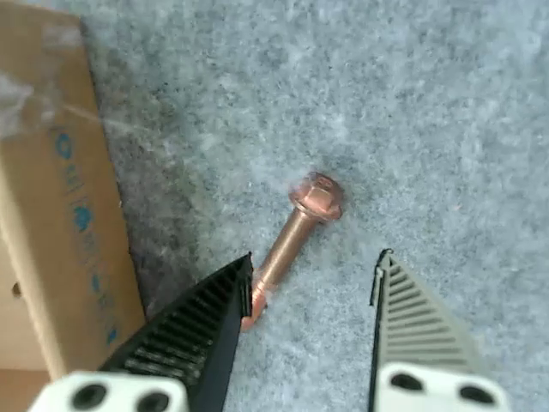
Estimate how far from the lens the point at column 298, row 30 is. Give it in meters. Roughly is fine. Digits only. 0.12
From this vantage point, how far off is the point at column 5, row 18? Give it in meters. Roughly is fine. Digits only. 0.09
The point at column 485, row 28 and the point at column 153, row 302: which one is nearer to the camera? point at column 485, row 28
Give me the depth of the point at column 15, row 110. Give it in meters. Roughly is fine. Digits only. 0.10
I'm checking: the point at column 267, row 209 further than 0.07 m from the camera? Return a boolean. true
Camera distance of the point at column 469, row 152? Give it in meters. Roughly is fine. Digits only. 0.13
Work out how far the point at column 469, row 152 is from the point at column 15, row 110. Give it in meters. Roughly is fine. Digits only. 0.13
